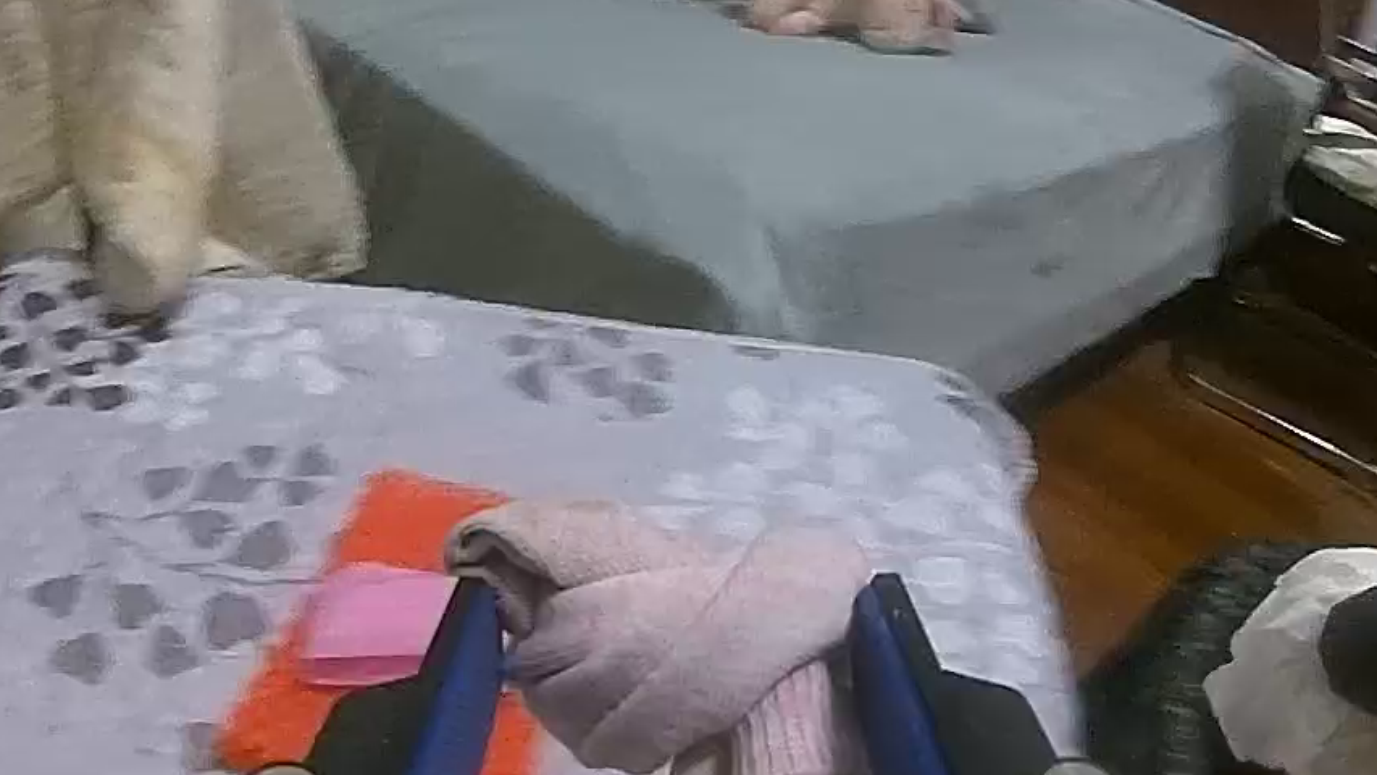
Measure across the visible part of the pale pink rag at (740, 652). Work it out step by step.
Actual size ≈ 4.1 cm
Edge pixels: (559, 740), (854, 597)
Size in the image = √((854 - 559)² + (740 - 597)²) = 328 px
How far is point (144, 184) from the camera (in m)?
0.444
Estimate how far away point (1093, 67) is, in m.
1.419
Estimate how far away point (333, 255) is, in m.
0.703
